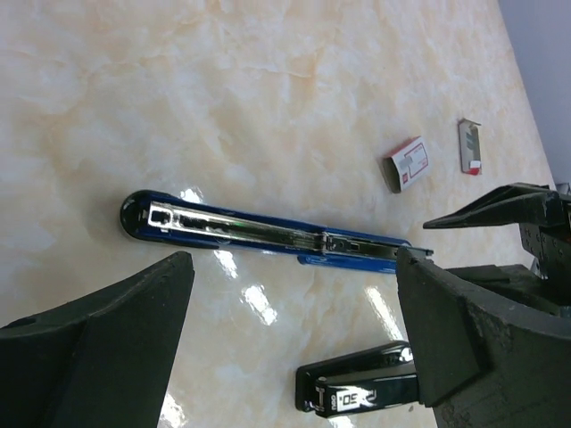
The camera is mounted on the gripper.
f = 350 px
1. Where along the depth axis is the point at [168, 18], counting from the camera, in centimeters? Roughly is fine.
I'd say 23 cm.
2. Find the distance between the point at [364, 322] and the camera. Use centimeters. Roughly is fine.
It's roughly 32 cm from the lens.
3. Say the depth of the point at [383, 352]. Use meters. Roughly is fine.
0.32 m from the camera.
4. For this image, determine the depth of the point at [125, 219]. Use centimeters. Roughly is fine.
Around 18 cm.
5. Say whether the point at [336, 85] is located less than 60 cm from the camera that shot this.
Yes
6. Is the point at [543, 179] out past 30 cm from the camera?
Yes
